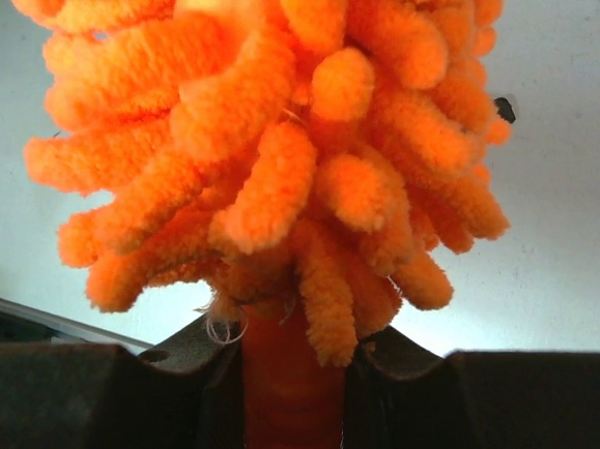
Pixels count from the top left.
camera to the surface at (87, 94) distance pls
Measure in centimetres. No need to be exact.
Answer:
6 centimetres
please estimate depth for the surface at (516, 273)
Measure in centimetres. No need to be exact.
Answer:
30 centimetres
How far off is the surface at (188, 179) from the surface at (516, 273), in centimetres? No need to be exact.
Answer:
29 centimetres
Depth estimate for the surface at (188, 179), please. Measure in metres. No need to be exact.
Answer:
0.07 metres
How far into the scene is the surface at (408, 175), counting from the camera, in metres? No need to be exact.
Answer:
0.08 metres
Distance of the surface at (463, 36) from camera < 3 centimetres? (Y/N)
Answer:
N
